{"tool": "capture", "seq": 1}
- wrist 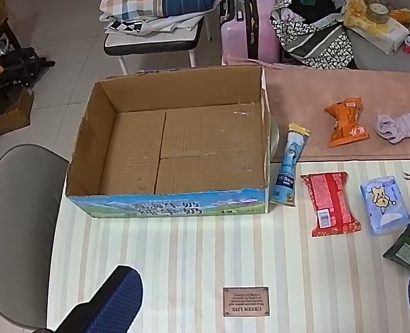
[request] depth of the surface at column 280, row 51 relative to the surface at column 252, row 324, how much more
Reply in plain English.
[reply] The distance from the camera to the surface at column 280, row 51 exceeds that to the surface at column 252, row 324 by 74.4 cm.
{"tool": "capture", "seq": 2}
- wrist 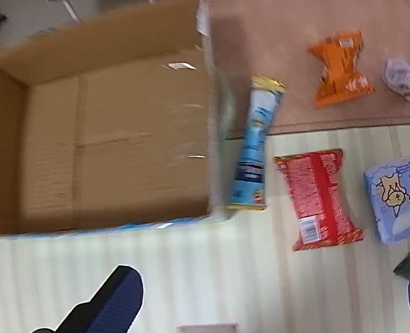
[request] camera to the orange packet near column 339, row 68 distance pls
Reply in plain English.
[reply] The z-distance from the camera to the orange packet near column 339, row 68 is 35.5 cm.
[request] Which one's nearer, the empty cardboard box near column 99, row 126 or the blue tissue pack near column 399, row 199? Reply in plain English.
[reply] In the comparison between the empty cardboard box near column 99, row 126 and the blue tissue pack near column 399, row 199, the closer to the camera is the blue tissue pack.
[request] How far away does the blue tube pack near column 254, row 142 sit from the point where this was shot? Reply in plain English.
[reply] The camera is separated from the blue tube pack near column 254, row 142 by 37.5 cm.
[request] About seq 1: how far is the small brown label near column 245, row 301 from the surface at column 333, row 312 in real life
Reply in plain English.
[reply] A string stretched from the surface at column 333, row 312 to the small brown label near column 245, row 301 would measure 14.5 cm.
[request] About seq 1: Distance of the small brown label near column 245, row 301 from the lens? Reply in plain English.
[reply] The small brown label near column 245, row 301 has a depth from the camera of 48.4 cm.
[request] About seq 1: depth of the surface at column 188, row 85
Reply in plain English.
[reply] Seen from the camera, the surface at column 188, row 85 lies at a depth of 61.9 cm.
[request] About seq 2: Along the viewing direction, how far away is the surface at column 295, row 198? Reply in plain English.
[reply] The image puts the surface at column 295, row 198 at a depth of 34.9 cm.
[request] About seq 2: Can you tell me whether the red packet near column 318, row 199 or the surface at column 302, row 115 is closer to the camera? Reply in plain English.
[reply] In the depth comparison of the red packet near column 318, row 199 and the surface at column 302, row 115, the closer one is the red packet near column 318, row 199.
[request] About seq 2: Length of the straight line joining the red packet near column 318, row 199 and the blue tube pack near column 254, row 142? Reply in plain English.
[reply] The distance separating the red packet near column 318, row 199 and the blue tube pack near column 254, row 142 is roughly 10.0 cm.
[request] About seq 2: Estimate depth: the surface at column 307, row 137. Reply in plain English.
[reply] Looking through the camera, the surface at column 307, row 137 is about 38.7 cm away.
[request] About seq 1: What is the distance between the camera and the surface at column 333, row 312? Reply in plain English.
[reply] Along the camera's viewing axis, the surface at column 333, row 312 is 44.9 cm out.
